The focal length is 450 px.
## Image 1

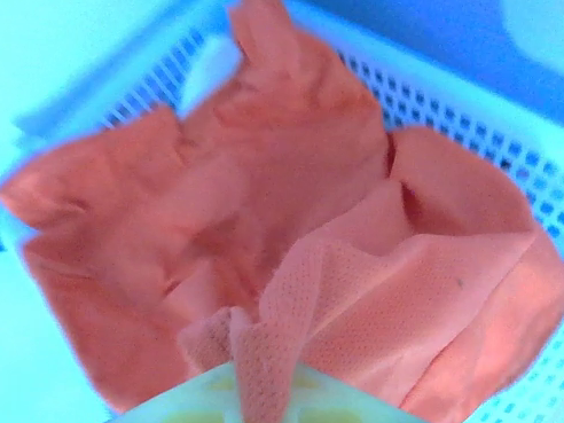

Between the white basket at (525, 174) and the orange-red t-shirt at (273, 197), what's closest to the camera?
the white basket

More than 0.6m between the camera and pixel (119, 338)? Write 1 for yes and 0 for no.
0

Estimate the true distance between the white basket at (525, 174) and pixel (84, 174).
around 0.294m

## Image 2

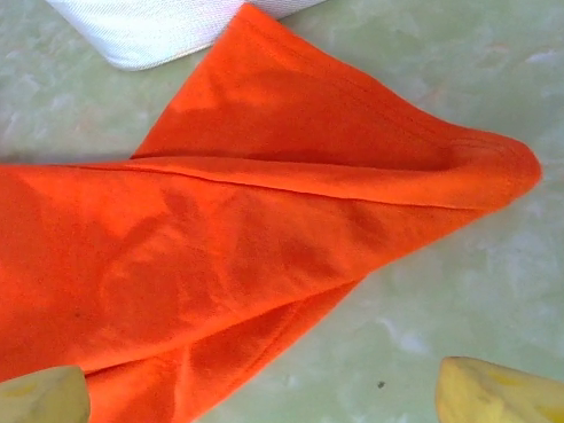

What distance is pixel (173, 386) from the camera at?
around 0.237m

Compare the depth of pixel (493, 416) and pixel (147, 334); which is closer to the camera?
pixel (493, 416)

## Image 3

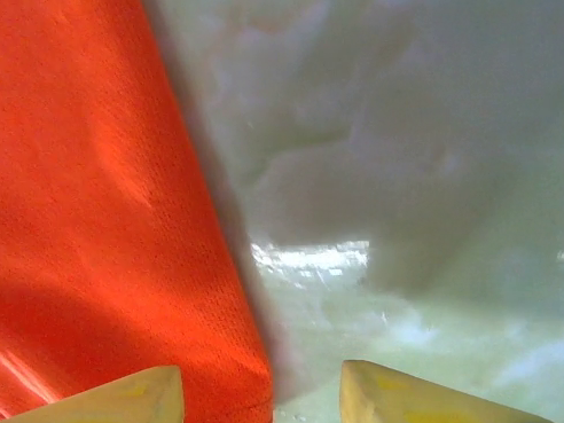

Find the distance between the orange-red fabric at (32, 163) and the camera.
around 0.124m

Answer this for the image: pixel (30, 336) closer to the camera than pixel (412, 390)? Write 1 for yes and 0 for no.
0

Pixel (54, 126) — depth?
around 0.118m

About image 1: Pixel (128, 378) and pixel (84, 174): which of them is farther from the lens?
pixel (84, 174)

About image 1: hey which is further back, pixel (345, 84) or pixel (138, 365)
pixel (345, 84)

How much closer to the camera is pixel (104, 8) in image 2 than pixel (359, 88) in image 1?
0.052m

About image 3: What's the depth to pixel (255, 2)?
around 0.094m

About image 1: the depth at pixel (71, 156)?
around 0.311m

